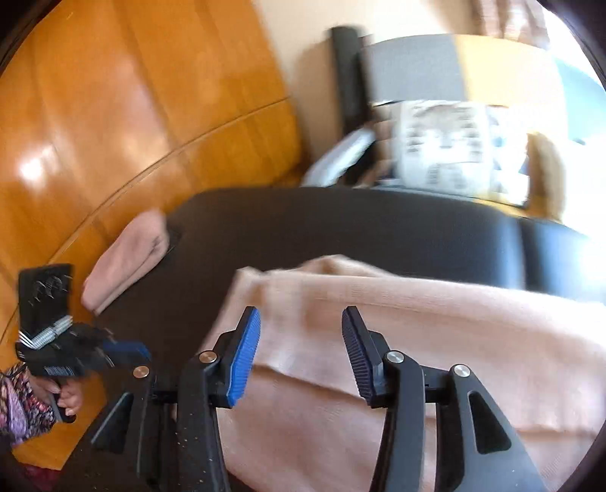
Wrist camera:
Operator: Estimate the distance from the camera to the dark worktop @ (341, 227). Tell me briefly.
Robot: 318 millimeters, roughly.
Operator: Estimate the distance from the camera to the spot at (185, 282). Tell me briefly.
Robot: 339 millimeters, roughly.
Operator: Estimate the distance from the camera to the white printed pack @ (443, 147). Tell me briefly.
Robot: 542 millimeters, roughly.
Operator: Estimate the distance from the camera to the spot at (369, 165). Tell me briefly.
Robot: 878 millimeters, roughly.
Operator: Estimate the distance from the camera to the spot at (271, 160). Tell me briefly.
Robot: 1113 millimeters, roughly.
